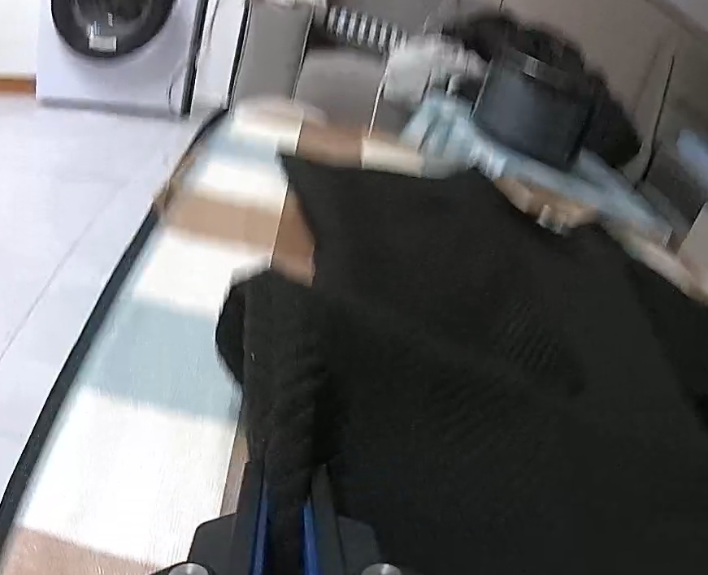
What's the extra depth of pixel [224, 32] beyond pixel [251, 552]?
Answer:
205 cm
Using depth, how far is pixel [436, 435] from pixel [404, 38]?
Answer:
246 cm
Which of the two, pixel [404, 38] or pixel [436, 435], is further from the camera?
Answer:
Pixel [404, 38]
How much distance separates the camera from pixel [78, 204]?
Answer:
143 cm
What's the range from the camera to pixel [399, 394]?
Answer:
18 cm
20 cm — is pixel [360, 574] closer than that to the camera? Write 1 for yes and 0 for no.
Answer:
1
